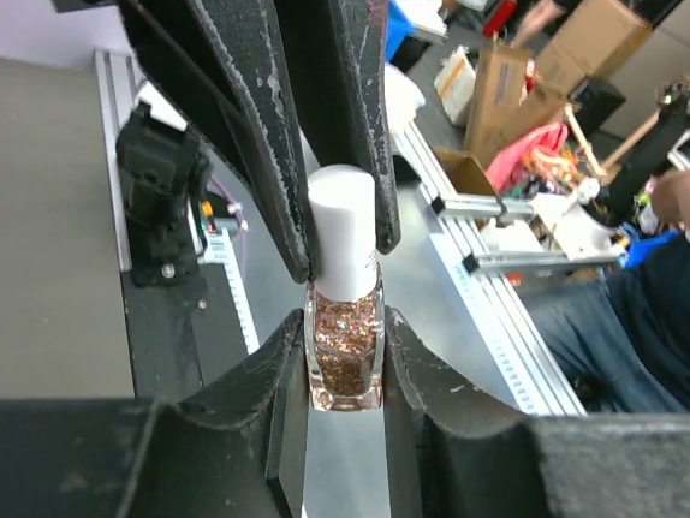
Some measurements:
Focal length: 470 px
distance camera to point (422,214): 80.4 centimeters
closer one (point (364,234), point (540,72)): Point (364,234)
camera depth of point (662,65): 357.5 centimeters
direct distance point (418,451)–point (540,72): 468.8 centimeters
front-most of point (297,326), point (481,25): Point (297,326)
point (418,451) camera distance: 6.1 centimeters
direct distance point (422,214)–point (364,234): 71.5 centimeters
